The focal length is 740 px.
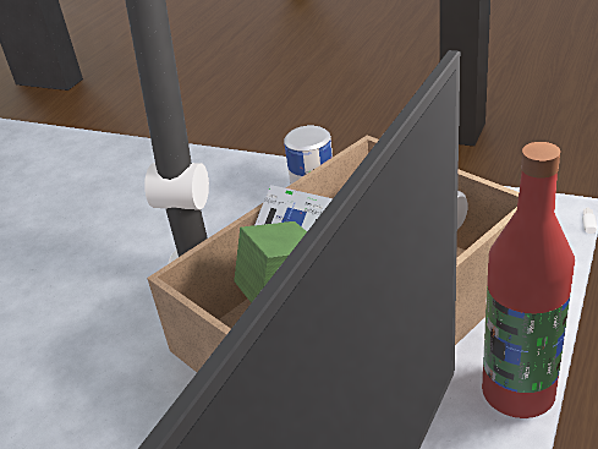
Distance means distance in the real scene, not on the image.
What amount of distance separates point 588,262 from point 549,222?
1.114 feet

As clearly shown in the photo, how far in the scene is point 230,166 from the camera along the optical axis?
1.241 m

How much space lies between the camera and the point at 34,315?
0.994 metres

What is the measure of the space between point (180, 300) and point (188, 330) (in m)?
0.044

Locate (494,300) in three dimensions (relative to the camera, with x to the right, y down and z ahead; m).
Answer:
(0.185, 0.072, 0.709)

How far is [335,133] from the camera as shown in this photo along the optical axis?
2.709 meters

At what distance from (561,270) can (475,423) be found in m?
0.206

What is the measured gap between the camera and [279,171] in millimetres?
1211

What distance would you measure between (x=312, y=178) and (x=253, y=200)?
20.3 centimetres

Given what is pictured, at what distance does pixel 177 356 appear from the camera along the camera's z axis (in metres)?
0.900

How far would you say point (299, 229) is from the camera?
0.850 metres

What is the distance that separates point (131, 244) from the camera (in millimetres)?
1099

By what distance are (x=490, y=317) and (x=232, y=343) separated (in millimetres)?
481

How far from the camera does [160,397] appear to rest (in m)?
0.854

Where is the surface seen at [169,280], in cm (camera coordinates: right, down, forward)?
(-15.0, 6.5, 85.6)

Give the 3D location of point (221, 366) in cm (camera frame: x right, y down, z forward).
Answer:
(-3.0, 5.6, 29.1)

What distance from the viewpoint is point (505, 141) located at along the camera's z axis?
2538 millimetres

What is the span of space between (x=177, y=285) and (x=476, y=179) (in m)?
0.386
